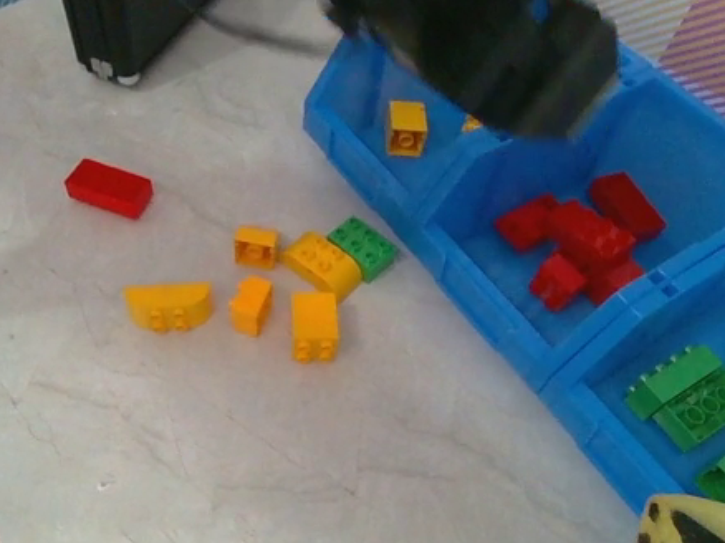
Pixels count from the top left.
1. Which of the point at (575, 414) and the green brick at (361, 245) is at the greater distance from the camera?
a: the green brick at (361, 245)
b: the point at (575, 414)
a
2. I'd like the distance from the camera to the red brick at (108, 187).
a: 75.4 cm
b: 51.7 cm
b
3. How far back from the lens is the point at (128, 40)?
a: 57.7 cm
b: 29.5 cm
a
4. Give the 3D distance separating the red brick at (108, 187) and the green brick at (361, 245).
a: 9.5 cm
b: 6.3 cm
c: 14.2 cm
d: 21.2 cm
d
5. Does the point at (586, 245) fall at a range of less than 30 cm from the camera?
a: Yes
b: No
b
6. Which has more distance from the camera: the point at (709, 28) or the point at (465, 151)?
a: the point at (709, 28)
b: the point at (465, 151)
a
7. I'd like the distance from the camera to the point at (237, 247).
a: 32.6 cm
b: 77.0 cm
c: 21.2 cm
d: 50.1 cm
d
